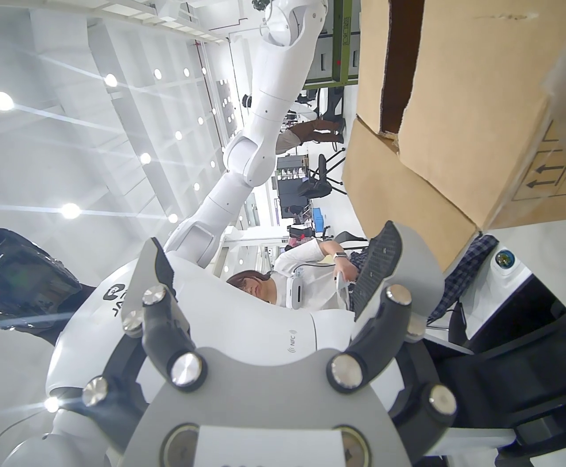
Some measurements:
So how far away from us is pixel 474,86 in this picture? That's 5 inches.
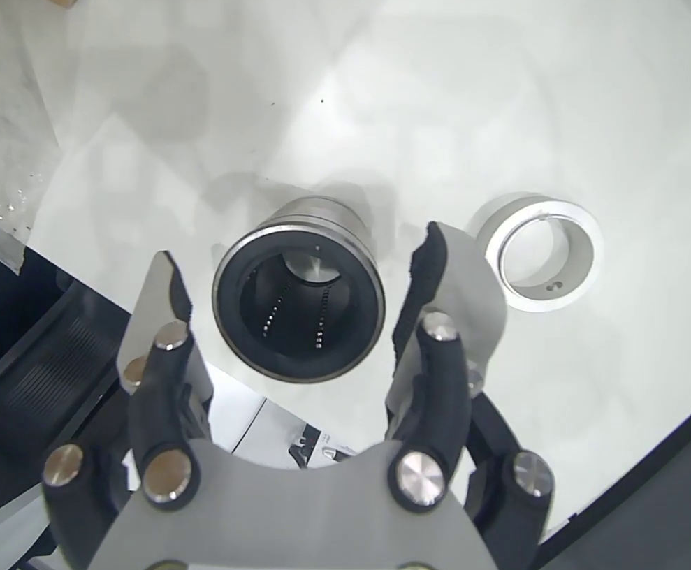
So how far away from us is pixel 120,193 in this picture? That's 6 inches.
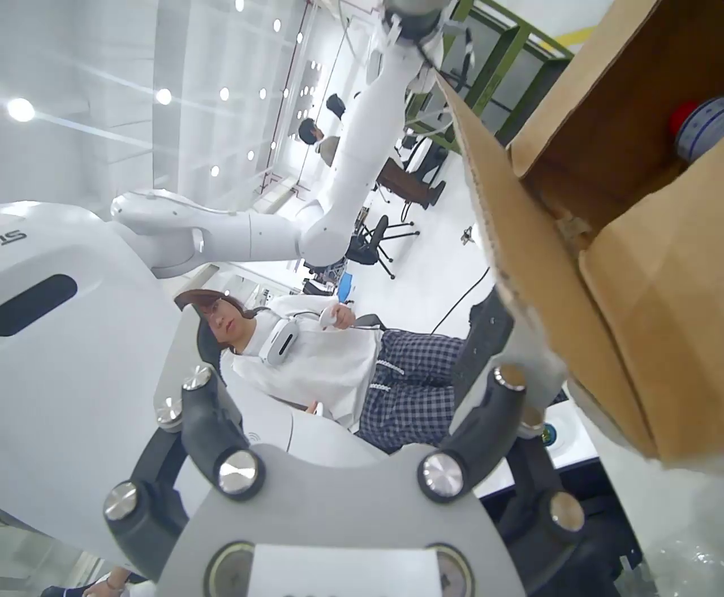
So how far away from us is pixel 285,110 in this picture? That's 219 inches.
